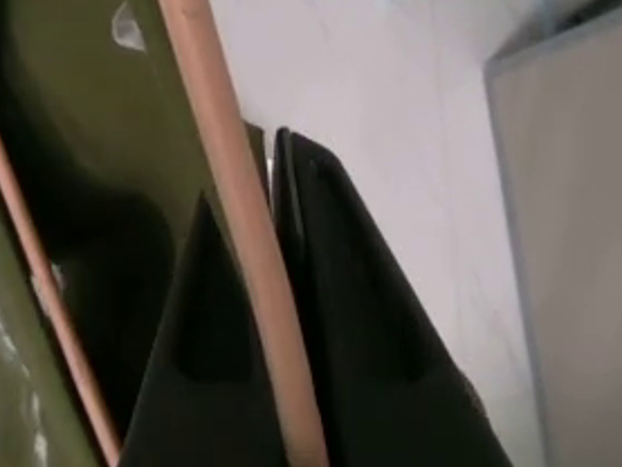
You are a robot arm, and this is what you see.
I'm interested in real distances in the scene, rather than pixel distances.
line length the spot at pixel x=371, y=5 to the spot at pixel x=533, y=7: 0.40 m
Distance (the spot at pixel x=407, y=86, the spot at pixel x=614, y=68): 0.35 m
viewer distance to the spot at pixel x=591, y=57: 1.31 m
